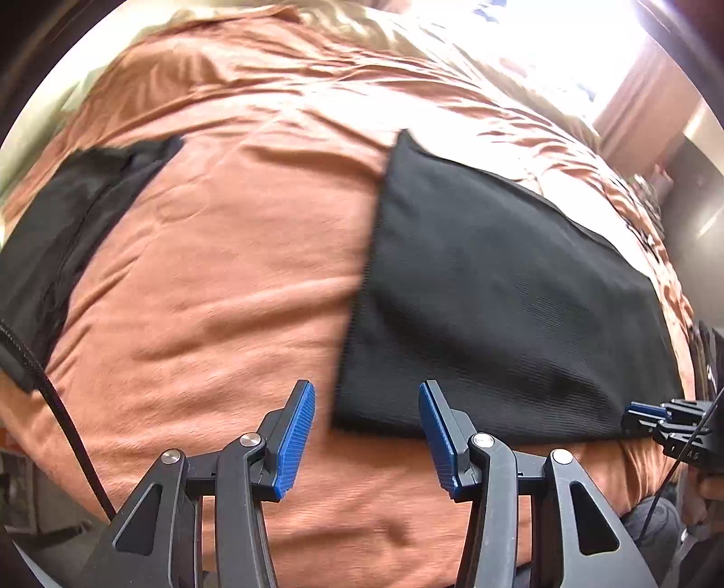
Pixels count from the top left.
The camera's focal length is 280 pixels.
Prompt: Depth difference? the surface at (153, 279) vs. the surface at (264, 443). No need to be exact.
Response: 0.08 m

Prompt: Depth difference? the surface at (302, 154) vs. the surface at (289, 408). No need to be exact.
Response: 0.15 m

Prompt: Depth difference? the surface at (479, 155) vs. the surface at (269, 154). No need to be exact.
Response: 0.13 m

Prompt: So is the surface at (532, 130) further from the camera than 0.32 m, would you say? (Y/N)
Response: Y

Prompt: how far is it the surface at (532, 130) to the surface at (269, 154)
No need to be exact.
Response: 0.68 m

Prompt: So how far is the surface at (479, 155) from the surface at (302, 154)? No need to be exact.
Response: 0.29 m

